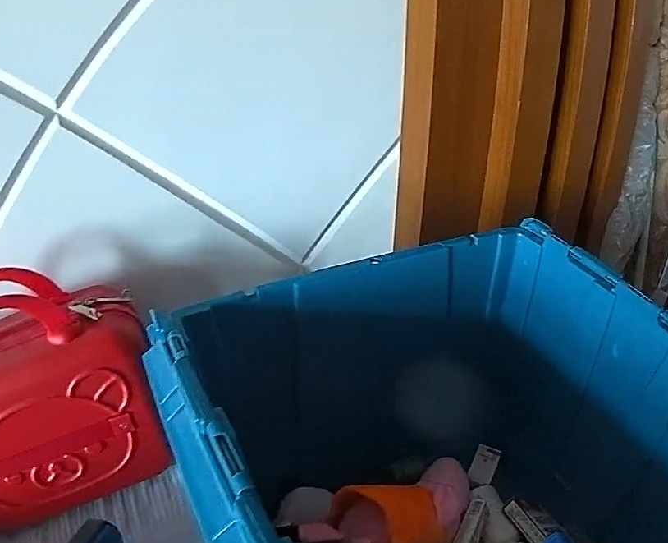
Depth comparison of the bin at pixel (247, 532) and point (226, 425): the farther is point (226, 425).
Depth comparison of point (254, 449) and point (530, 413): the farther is point (530, 413).
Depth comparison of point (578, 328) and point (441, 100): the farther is point (441, 100).
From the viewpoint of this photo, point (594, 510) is 0.460 meters away.
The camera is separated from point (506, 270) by 0.542 meters.
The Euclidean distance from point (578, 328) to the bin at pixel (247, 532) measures 0.402 meters.
